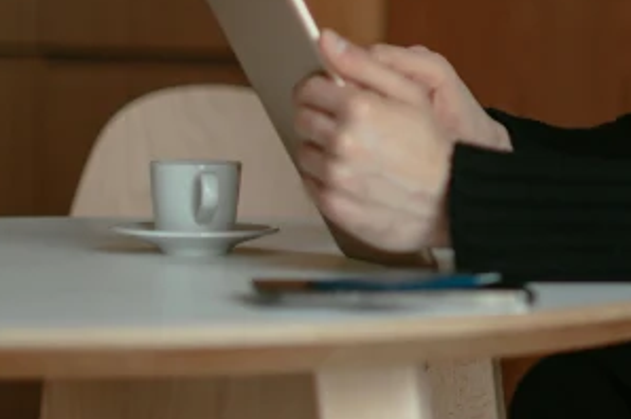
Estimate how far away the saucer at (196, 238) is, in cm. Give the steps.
Endpoints: (115, 230), (276, 232)
True size: about 9.0 cm
Size in the image = sqrt((276 - 115)^2 + (232 - 230)^2) = 161 px
Focal length: about 3590 px
Distance = focal length * true size / size in the image = 3590 * 9.0 / 161 = 200.7 cm
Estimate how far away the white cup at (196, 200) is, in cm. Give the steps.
Endpoints: (150, 194), (238, 194)
True size: about 5.0 cm
Size in the image = 238 - 150 = 88 px
Distance = focal length * true size / size in the image = 3590 * 5.0 / 88 = 204.0 cm
